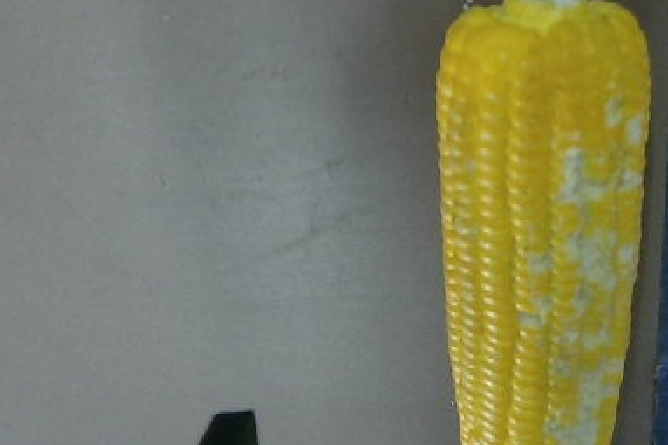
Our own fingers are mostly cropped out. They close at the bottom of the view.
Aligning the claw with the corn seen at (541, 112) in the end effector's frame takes 1.1 centimetres right and 6.1 centimetres up.
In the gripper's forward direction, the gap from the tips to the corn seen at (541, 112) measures 2.7 centimetres.
